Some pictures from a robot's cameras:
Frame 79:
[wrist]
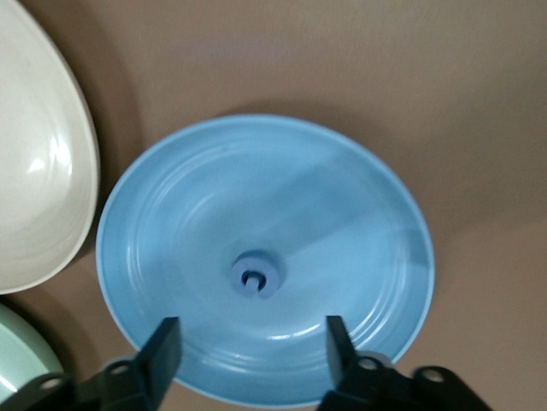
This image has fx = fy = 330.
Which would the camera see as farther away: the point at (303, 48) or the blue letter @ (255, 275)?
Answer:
I think the blue letter @ (255, 275).
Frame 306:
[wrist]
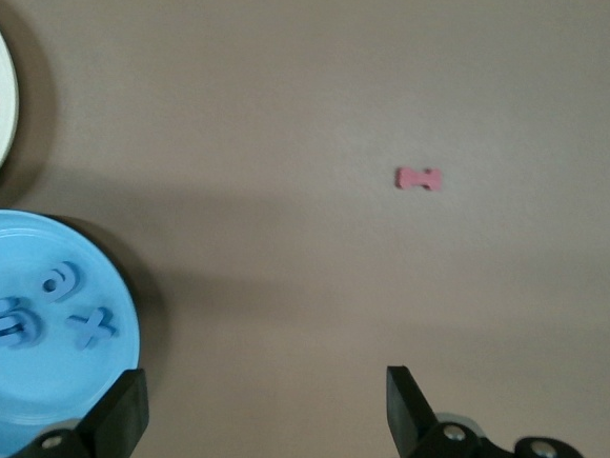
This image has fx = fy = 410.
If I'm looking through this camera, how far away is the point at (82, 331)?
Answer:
Maybe 0.309 m.
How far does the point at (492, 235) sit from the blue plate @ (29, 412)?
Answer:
Roughly 0.392 m in a straight line.
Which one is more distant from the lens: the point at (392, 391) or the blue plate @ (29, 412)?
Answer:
The blue plate @ (29, 412) is the farther one.
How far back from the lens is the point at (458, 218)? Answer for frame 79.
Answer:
Somewhere near 0.198 m.
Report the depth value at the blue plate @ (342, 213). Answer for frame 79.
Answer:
The depth is 0.191 m.
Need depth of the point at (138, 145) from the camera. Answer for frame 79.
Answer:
0.196 m from the camera.
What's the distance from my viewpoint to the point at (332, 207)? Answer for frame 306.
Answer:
Roughly 0.320 m from the viewpoint.
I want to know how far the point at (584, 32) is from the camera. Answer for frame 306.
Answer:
0.314 m from the camera.
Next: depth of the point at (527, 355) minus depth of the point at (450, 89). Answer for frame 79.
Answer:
Around 0.059 m, I think.
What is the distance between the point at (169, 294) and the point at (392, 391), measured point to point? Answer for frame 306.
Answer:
~0.228 m
